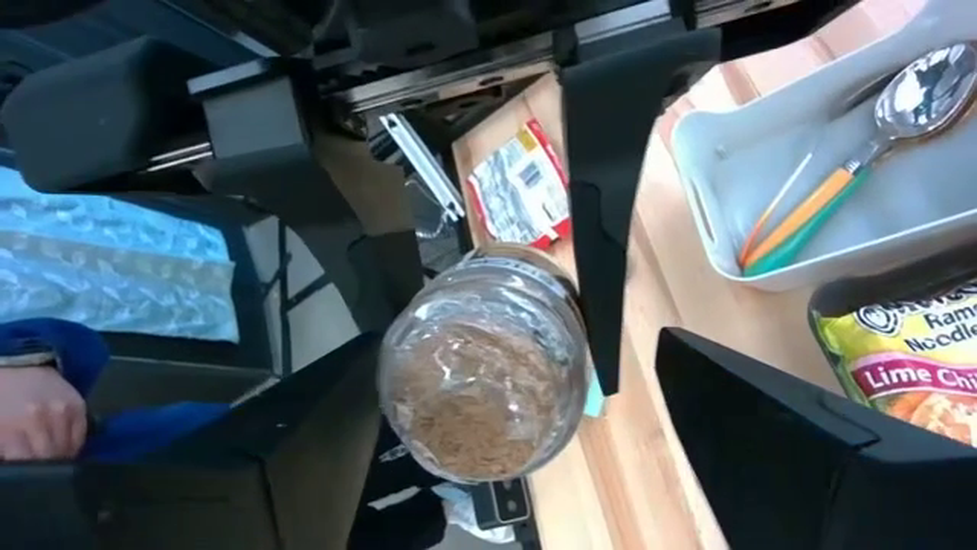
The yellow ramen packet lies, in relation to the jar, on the right side of it in the image.
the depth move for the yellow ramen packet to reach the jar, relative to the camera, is closer
